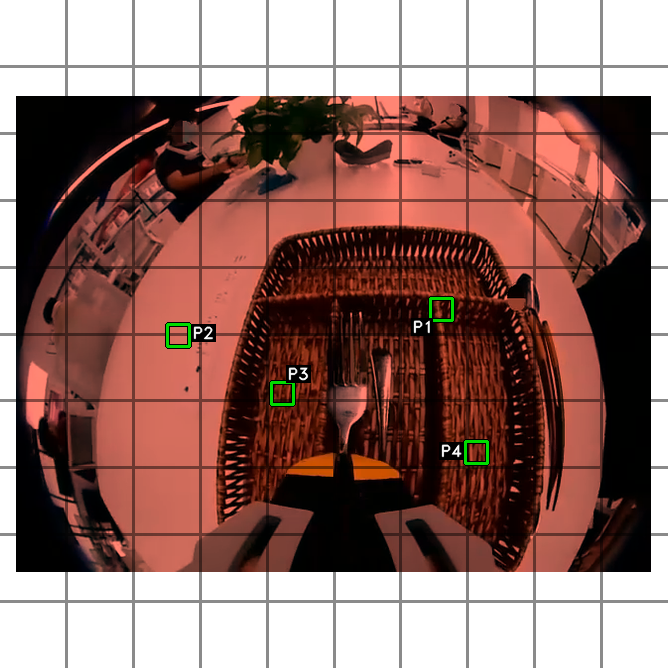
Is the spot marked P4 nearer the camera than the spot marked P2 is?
yes
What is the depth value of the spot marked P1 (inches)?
about 6.6 in
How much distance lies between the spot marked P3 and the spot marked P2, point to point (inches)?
about 9.3 in
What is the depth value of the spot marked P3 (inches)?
about 7.4 in
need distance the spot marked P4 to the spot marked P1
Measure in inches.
about 5.1 in
